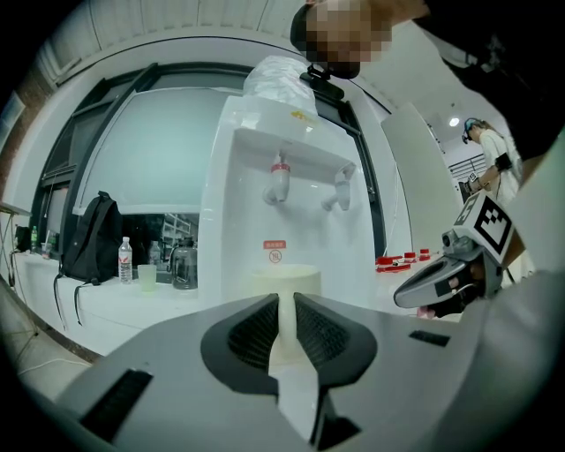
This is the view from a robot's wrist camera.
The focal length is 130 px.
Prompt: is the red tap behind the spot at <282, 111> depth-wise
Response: no

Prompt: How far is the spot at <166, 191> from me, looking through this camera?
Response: approximately 0.638 m

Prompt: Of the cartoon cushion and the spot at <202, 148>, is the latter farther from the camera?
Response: This photo doesn't show any cartoon cushion.

